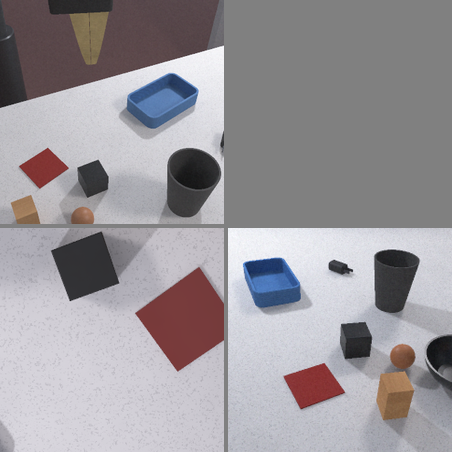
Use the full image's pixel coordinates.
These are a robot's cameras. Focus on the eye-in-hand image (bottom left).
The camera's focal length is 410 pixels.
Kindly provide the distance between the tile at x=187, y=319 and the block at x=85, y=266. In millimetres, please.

Estimated: 104mm.

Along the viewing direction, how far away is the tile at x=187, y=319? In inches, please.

Roughly 13.9in from the viewpoint.

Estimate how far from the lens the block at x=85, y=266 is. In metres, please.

The camera is 0.302m from the block at x=85, y=266.

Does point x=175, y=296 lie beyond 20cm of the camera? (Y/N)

Y

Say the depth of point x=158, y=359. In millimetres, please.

Approximately 362mm.

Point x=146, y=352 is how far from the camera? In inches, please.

Close to 14.2in.

